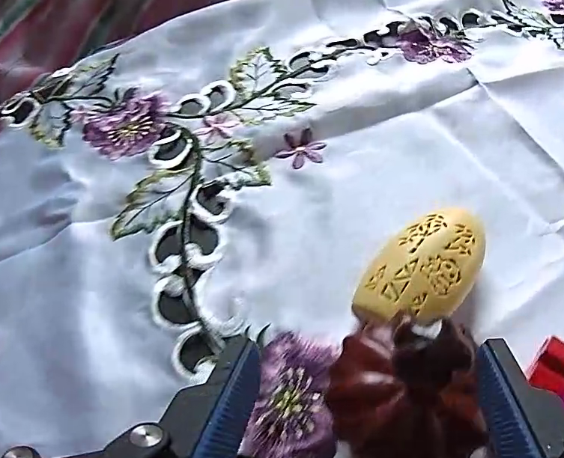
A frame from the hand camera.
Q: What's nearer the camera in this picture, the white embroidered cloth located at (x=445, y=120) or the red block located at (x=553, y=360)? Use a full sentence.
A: Weighing the white embroidered cloth located at (x=445, y=120) against the red block located at (x=553, y=360) for camera distance, the nearer is the red block.
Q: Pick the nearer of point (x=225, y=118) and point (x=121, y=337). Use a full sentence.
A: In the depth comparison of point (x=225, y=118) and point (x=121, y=337), the closer one is point (x=121, y=337).
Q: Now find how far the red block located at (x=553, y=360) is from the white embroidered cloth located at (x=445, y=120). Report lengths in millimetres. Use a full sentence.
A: As the crow flies, the white embroidered cloth located at (x=445, y=120) to the red block located at (x=553, y=360) is 175 mm.
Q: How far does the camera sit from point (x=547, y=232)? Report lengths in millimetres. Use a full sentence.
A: Measured from the camera, point (x=547, y=232) is 216 mm away.
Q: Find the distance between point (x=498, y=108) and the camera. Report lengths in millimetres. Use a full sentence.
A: The camera depth at point (x=498, y=108) is 276 mm.
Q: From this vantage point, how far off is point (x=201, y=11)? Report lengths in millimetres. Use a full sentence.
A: The camera depth at point (x=201, y=11) is 355 mm.
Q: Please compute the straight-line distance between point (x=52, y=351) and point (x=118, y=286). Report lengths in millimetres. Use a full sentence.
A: The distance from point (x=52, y=351) to point (x=118, y=286) is 48 mm.
